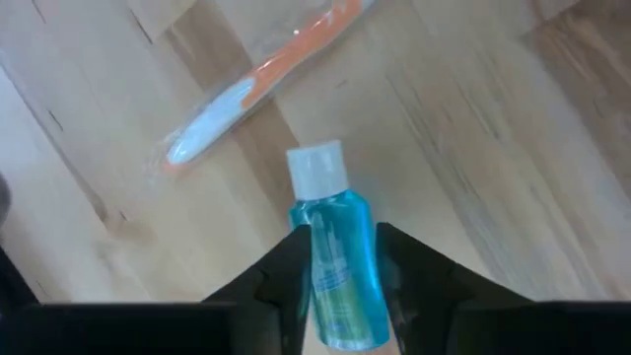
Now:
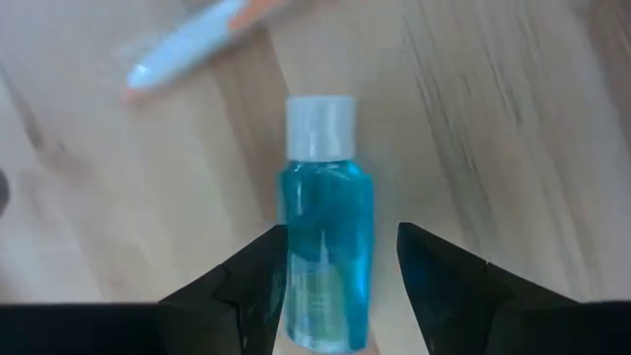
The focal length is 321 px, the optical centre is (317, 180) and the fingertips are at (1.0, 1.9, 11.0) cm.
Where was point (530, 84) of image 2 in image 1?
[501, 106]
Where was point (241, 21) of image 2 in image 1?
[251, 99]
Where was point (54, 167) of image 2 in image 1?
[121, 234]
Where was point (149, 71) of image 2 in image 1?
[184, 149]
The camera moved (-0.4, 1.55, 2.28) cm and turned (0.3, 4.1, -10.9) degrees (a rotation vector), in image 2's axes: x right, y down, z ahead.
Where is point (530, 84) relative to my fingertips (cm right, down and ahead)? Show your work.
Same point in image 1: (501, 106)
Lens distortion: small
Corrected for the turn = (501, 106) rotated by (-0.3, -4.1, 10.9) degrees = (482, 143)
Parallax in y = 143 − 84 = 59 px
Pixels from centre = 143 − 180 = -37 px
Depth = (focal length × move down − pixels from centre × move ahead) ÷ parallax = (321 × 1.55 − (-37) × 2.28) ÷ 59 = (497.55 − (-84.36)) ÷ 59 = 581.91 ÷ 59 = 9.9 cm
Right of the camera ≈ 6.7 cm
Down from the camera ≈ -3.0 cm
From the fingertips = (right, down, depth) − fingertips = (6.7, -3.0, 9.9) − (1.0, 1.9, 11.0) = (5.7, -4.9, -1.1) cm
Between the fingers? no
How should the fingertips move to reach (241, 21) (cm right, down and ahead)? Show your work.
Same point in image 1: (251, 99)
Lens distortion: small
Corrected for the turn = (251, 99) rotated by (-0.3, -4.1, 10.9) degrees = (244, 86)
Parallax in y = 86 − 21 = 65 px
Pixels from centre = 86 − 180 = -94 px
Depth = (focal length × move down − pixels from centre × move ahead) ÷ parallax = (321 × 1.55 − (-94) × 2.28) ÷ 65 = (497.55 − (-214.32)) ÷ 65 = 711.87 ÷ 65 = 11.0 cm
Right of the camera = (x − centre x) × depth ÷ focal length = (241 − 317) × 11.0 ÷ 321 = -2.6 cm
Down from the camera = (y − centre y) × depth ÷ focal length = (21 − 180) × 11.0 ÷ 321 = -5.4 cm
From the fingertips = (right, down, depth) − fingertips = (-2.6, -5.4, 11.0) − (1.0, 1.9, 11.0) = (-3.6, -7.3, 0.0) cm
Between the fingers? no
